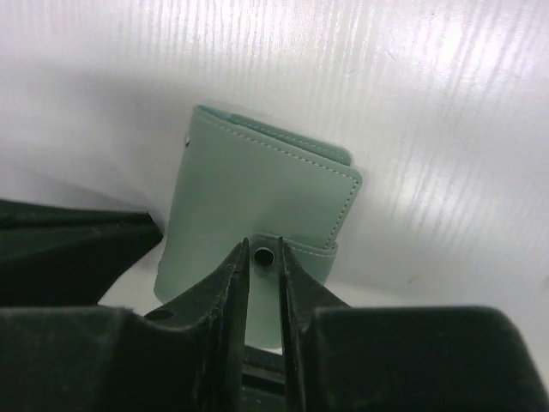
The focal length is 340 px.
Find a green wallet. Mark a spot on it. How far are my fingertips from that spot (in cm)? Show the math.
Where the fingertips would meet: pixel (263, 252), depth ≈ 14.9 cm
Green wallet: pixel (260, 182), depth ≈ 14.9 cm
Ahead = object depth − fingertip depth = 14.9 − 14.9 = 0.0 cm
Right of the fingertips ≈ -0.1 cm
Down from the fingertips ≈ -3.1 cm
Total distance = √(ahead² + right² + down²) = √(0.0² + (-0.1)² + (-3.1)²) = 3.1 cm
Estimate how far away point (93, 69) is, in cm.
15.8
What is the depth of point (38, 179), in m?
0.184
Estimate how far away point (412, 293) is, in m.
0.168
